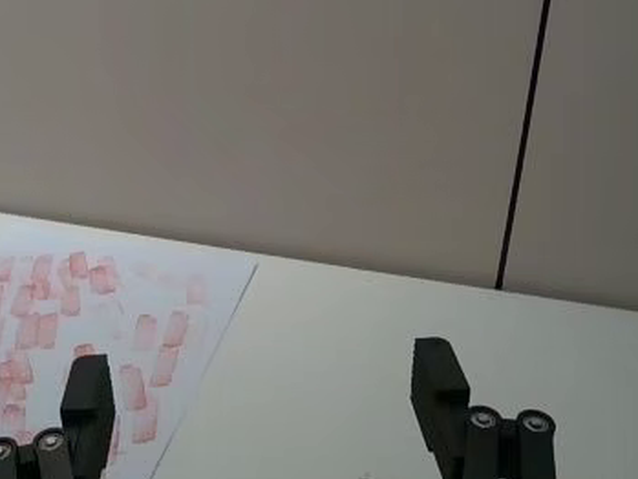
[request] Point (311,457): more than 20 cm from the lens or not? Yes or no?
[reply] yes
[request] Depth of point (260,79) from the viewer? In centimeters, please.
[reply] approximately 51.9 cm
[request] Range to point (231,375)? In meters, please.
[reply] approximately 0.442 m
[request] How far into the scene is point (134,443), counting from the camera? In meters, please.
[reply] approximately 0.386 m
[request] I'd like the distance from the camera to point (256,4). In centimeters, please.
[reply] approximately 49.4 cm
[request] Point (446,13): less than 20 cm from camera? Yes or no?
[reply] no
